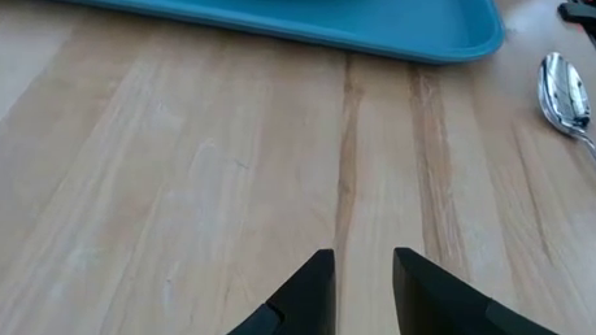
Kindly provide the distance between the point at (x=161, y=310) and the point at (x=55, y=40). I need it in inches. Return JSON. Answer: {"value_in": 8}
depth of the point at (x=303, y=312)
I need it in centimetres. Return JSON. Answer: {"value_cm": 7}
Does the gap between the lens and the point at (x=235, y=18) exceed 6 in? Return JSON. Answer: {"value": true}
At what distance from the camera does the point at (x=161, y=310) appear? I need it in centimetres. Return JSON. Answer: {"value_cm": 18}
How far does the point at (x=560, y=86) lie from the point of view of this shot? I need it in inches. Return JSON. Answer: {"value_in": 12}
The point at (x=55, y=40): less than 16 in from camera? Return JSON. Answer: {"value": true}
